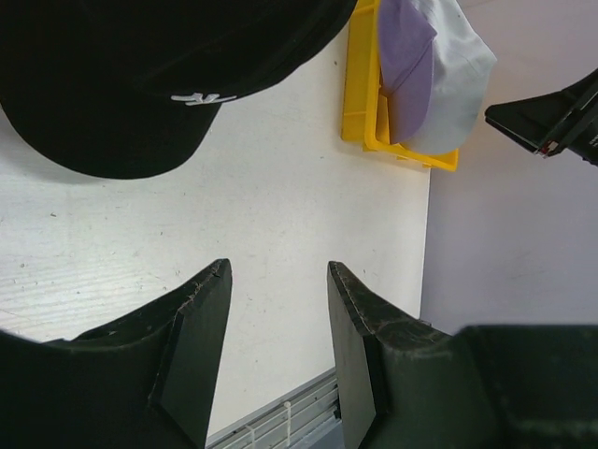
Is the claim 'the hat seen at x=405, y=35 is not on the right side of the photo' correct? no
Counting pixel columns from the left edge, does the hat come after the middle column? yes
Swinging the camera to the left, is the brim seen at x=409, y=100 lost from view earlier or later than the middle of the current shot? earlier
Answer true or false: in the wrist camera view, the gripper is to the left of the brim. true
